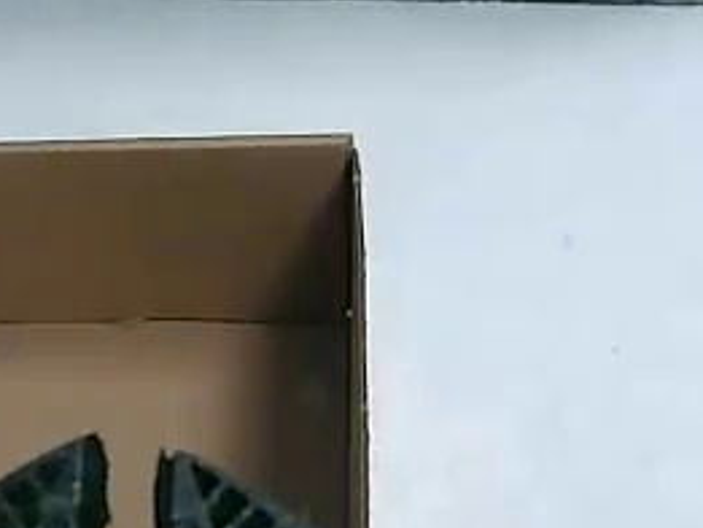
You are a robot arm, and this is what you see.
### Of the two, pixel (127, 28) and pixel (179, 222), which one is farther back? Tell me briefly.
Pixel (127, 28) is more distant.

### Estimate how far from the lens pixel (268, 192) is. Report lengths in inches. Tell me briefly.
11.5 inches from the camera.

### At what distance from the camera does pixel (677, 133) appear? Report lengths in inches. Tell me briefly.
Roughly 16.9 inches from the viewpoint.

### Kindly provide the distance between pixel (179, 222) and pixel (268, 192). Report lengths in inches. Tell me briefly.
Roughly 1.0 inches.

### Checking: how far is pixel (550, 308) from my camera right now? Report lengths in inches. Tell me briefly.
Roughly 14.1 inches.

